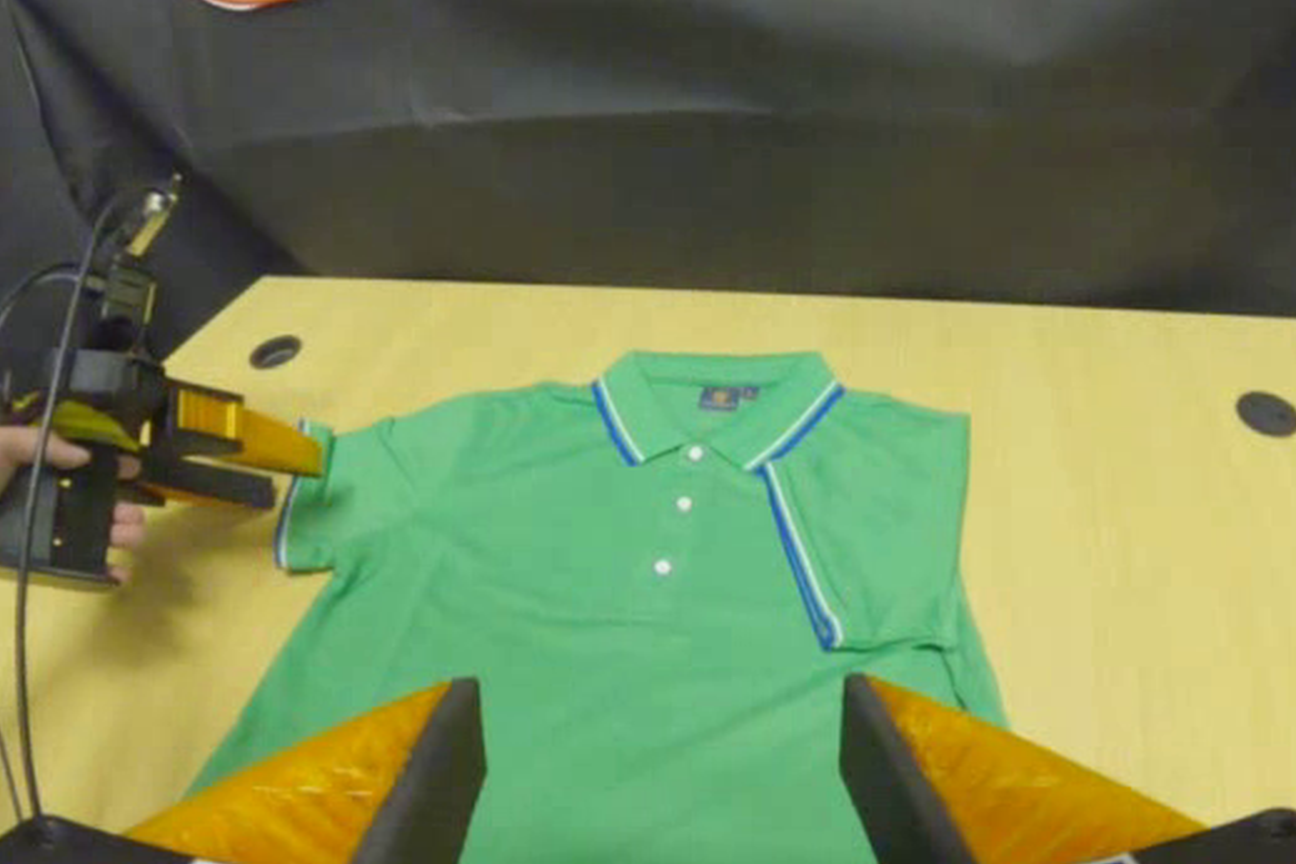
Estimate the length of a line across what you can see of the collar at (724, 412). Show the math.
Actual size ≈ 16.0 cm
Edges: (600, 412), (825, 412)
Apparent size = 825 − 600 = 225 px
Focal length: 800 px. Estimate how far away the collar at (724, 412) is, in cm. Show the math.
Distance = focal length × actual size / apparent size = 800 × 16.0 / 225 = 56.9 cm
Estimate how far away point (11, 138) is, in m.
0.628
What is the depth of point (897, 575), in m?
0.412
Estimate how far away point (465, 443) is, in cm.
56.6
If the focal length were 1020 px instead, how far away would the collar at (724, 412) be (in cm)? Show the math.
Distance = focal length × actual size / apparent size = 1020 × 16.0 / 225 = 72.5 cm
